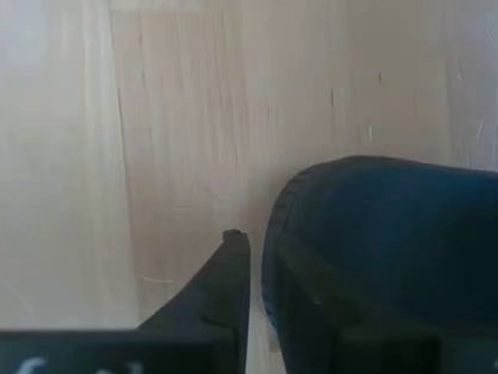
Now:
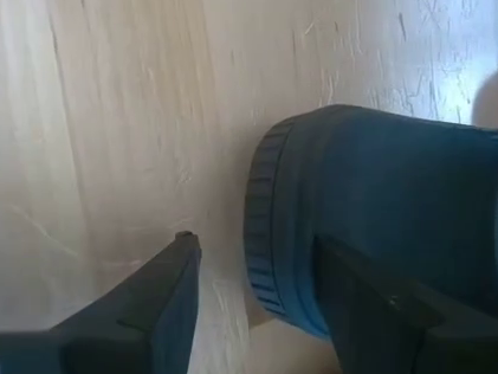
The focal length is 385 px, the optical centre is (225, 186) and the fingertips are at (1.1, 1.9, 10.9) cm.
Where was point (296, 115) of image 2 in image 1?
[321, 163]
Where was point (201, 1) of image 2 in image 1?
[242, 68]
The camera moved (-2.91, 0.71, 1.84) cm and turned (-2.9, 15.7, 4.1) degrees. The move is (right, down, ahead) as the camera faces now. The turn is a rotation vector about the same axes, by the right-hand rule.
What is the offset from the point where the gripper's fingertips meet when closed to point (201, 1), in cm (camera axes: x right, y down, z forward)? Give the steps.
Match in image 1: (242, 68)
Lens distortion: small
Without the rotation = (242, 68) rotated by (2.9, -15.7, -4.1) degrees = (125, 45)
Parallax in x = 125 − 201 = -76 px
Pixels from centre = 125 − 225 = -100 px
Depth = (focal length × move right − pixels from centre × move ahead) ÷ parallax = (385 × (-2.91) − (-100) × 1.84) ÷ (-76) = (-1120.35 − (-184)) ÷ (-76) = -936.35 ÷ (-76) = 12.3 cm
Right of the camera = (x − centre x) × depth ÷ focal length = (201 − 225) × 12.3 ÷ 385 = -0.8 cm
Down from the camera = (y − centre y) × depth ÷ focal length = (1 − 186) × 12.3 ÷ 385 = -5.9 cm
From the fingertips = (right, down, depth) − fingertips = (-0.8, -5.9, 12.3) − (1.1, 1.9, 10.9) = (-1.9, -7.8, 1.4) cm
Is that point where the fingertips would close? no
